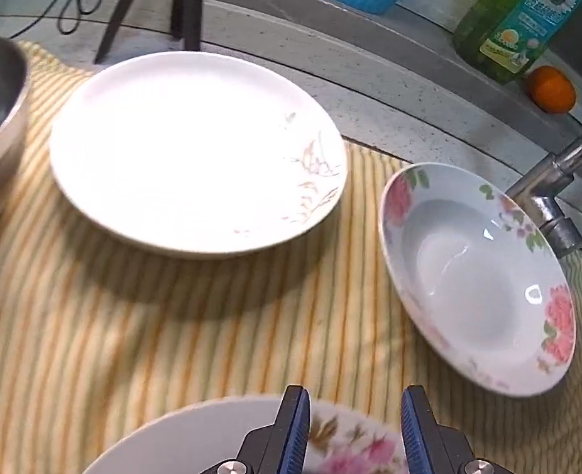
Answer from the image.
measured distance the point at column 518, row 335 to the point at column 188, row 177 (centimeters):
25
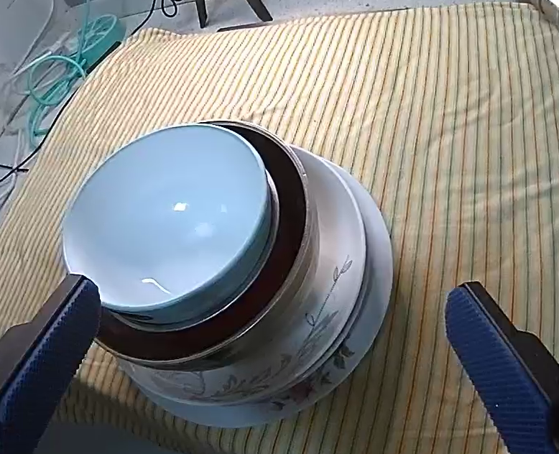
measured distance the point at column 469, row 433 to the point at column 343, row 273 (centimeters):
12
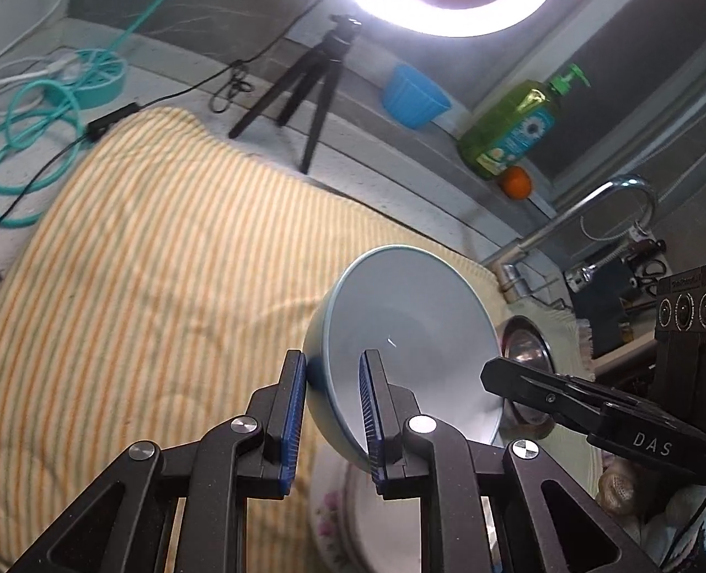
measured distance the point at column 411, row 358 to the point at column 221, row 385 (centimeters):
14
